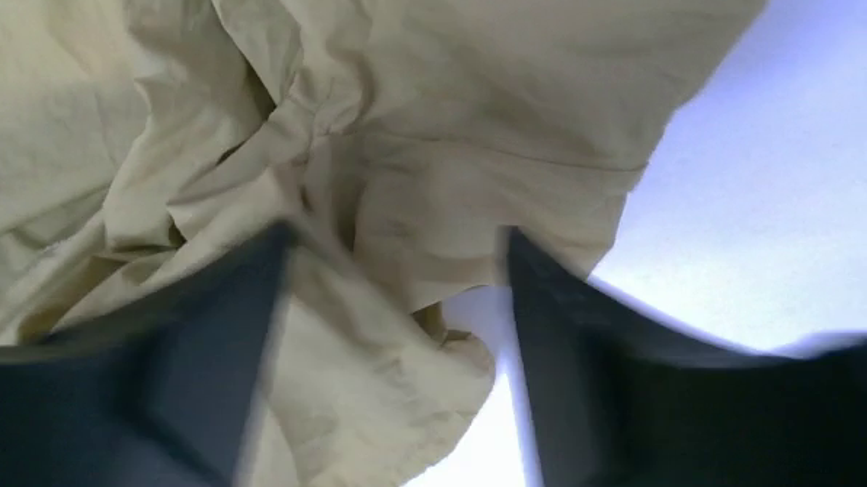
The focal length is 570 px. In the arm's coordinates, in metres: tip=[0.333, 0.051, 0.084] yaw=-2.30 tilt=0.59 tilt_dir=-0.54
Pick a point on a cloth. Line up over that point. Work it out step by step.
Cloth: pixel (406, 38)
Spot straight below the gripper: (410, 195)
Gap right in the picture: about -0.002 m
Gap up in the picture: about 0.048 m
Picture right, in the arm's axes = (cos(yaw), sin(yaw)) = (cos(-2.30), sin(-2.30)) = (-0.666, -0.746)
Picture up, in the arm's axes = (-sin(yaw), cos(yaw)) = (0.746, -0.666)
Move = gap right * picture right + gap up * picture up = -0.002 * (-0.666, -0.746) + 0.048 * (0.746, -0.666) = (0.037, -0.030) m
Target = tip + move = (0.333, 0.051) + (0.037, -0.030) = (0.370, 0.021) m
Distance to move = sqrt(0.037^2 + (-0.030)^2) = 0.048 m
Lined up before the move (within 0.02 m)? 0.048 >= 0.02, so no
